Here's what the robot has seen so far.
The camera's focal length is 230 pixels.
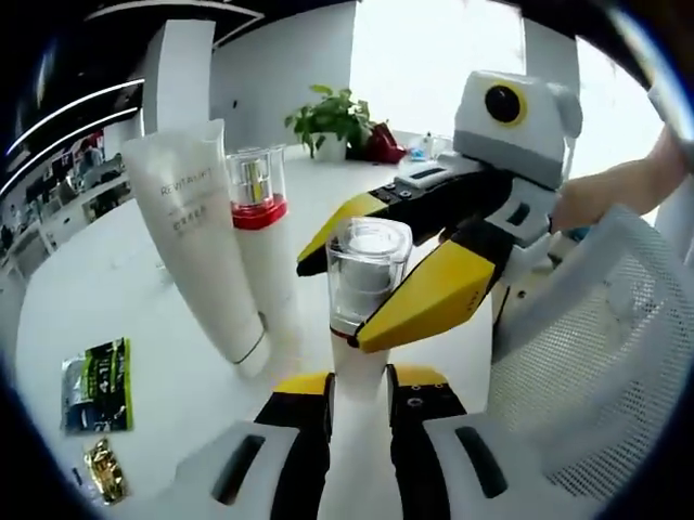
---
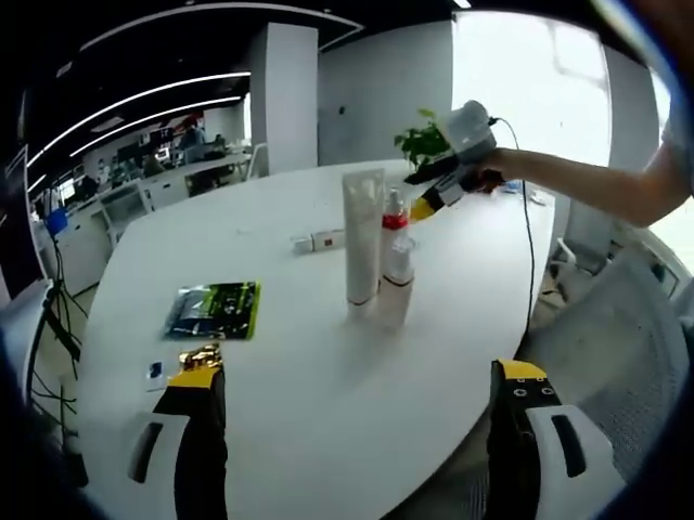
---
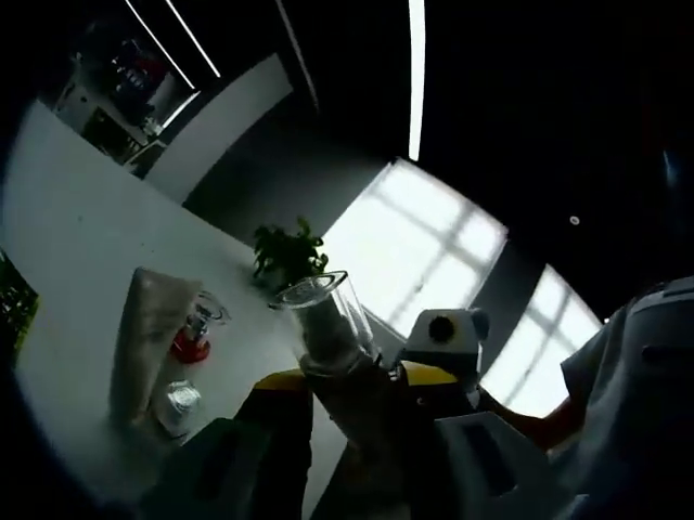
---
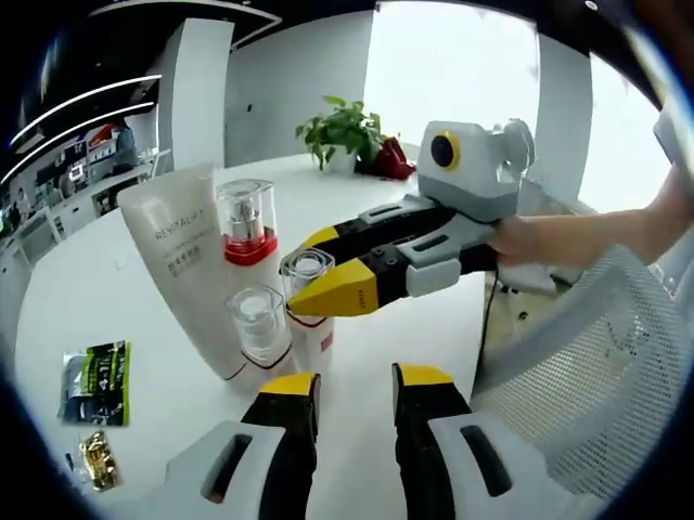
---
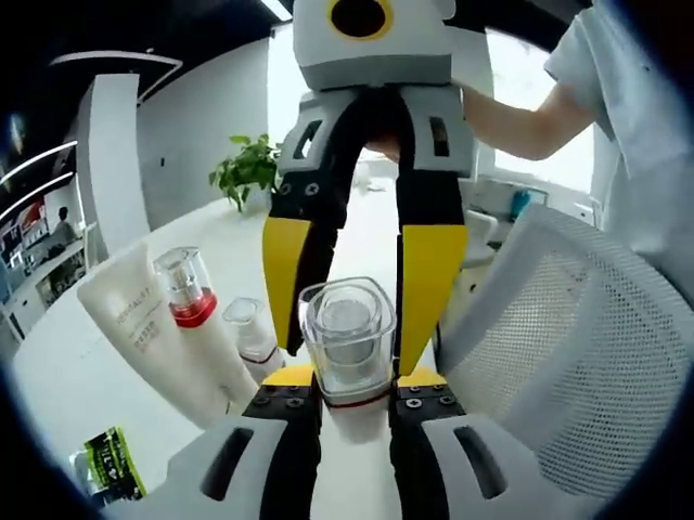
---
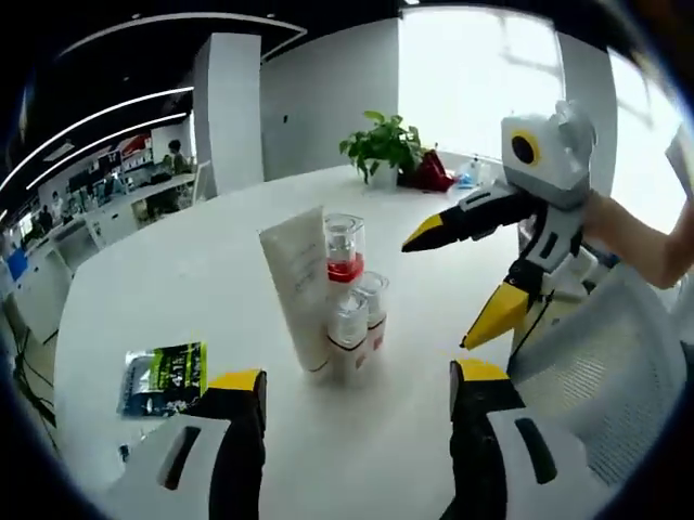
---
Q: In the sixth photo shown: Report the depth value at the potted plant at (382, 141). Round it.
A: That's 34in.
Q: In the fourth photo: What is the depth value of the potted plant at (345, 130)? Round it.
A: Maybe 31in.
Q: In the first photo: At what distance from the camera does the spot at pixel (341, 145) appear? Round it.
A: Roughly 35in from the viewpoint.
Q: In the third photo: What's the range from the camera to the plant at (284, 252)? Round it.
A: The plant at (284, 252) sits about 37in away.
